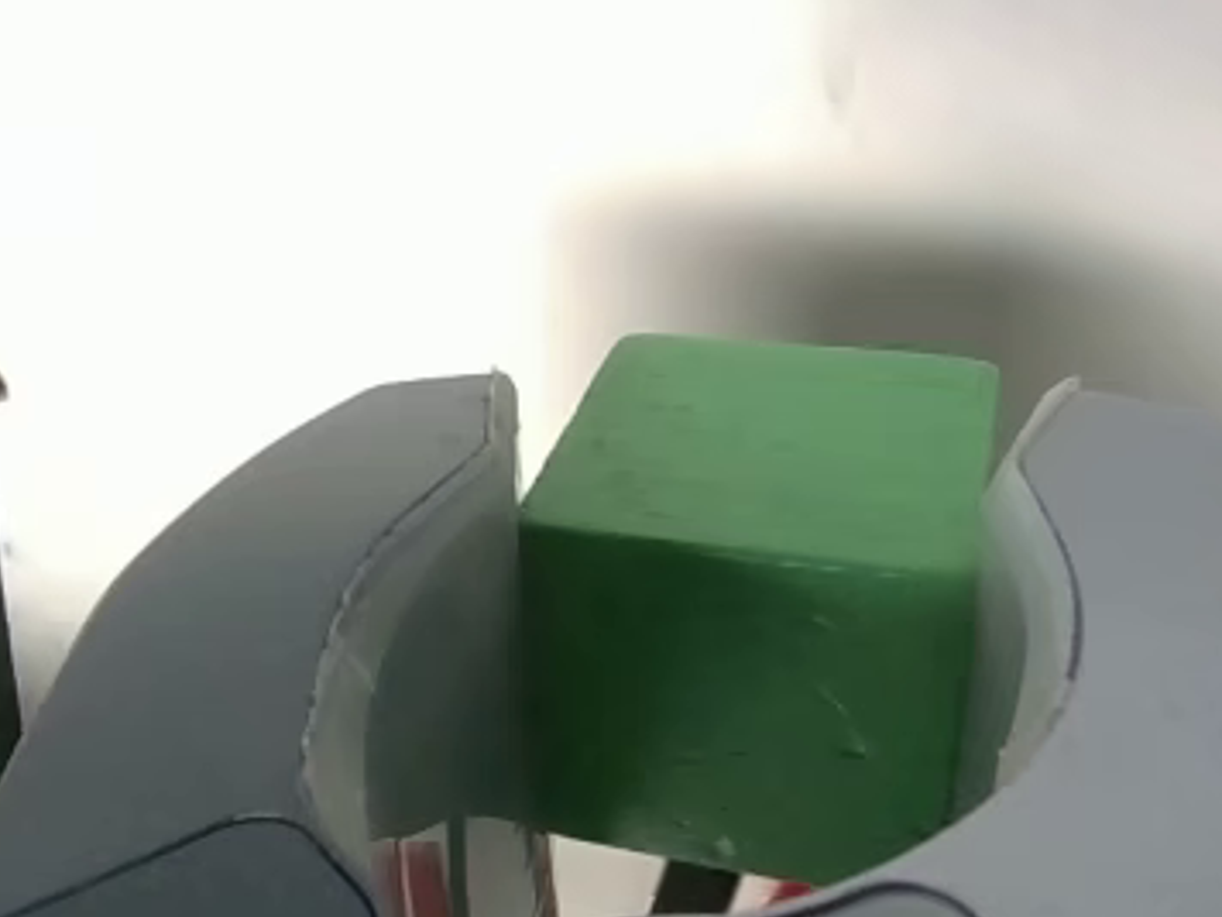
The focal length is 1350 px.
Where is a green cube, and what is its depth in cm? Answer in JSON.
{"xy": [753, 513], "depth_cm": 11.5}
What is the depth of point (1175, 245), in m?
0.207
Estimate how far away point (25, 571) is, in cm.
31.8
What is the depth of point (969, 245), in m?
0.215
